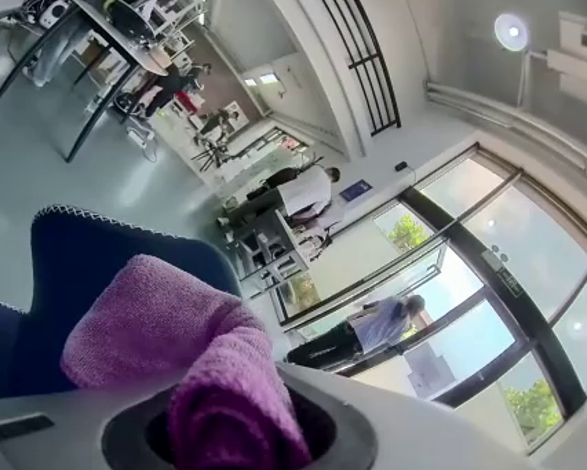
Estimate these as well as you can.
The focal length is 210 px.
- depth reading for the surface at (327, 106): 3.16 m
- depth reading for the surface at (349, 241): 3.15 m
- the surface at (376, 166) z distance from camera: 3.40 m
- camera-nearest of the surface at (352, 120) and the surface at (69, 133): the surface at (69, 133)
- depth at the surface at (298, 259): 2.06 m
